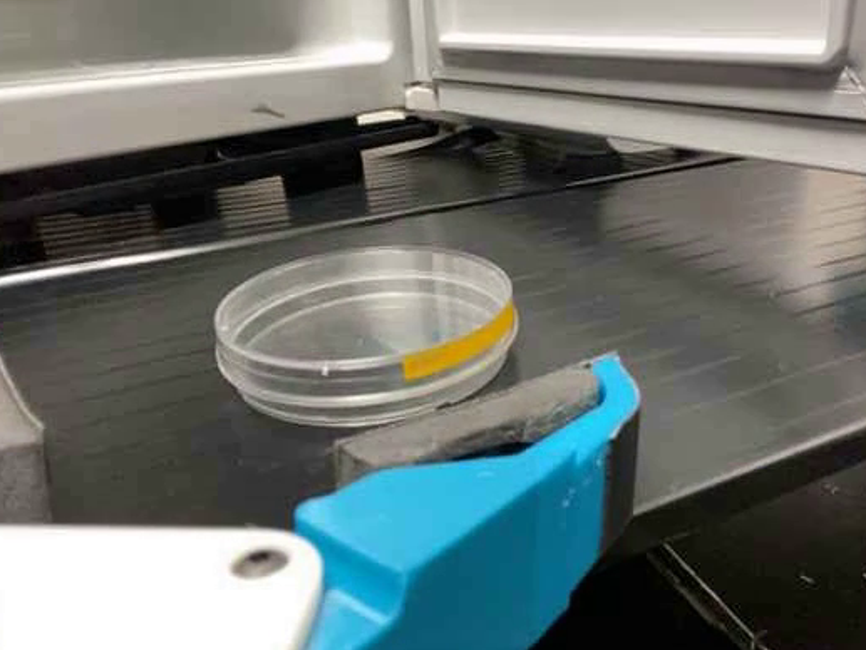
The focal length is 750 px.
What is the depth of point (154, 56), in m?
0.64
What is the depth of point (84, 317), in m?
0.28
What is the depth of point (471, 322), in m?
0.24
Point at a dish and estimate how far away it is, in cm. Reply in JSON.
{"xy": [365, 332], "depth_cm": 25.0}
